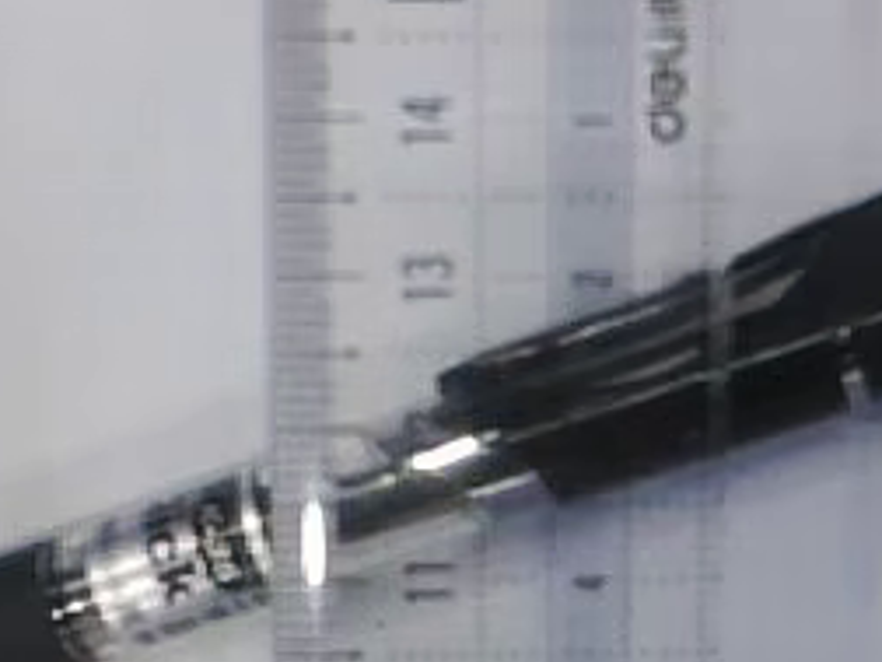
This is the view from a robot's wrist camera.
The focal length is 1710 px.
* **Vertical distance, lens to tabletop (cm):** 14.9
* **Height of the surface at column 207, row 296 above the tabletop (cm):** 0.0
